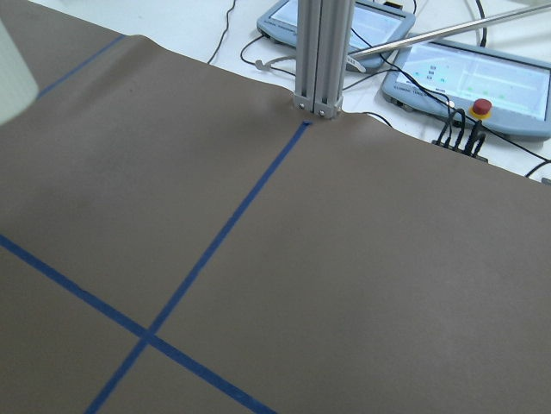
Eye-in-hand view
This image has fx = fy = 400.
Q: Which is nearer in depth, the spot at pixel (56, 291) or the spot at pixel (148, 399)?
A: the spot at pixel (148, 399)
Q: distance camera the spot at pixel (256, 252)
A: around 0.452 m
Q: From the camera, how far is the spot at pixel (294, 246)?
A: around 0.456 m
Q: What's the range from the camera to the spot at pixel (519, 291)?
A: around 0.418 m
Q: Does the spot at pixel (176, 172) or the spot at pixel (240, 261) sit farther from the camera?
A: the spot at pixel (176, 172)
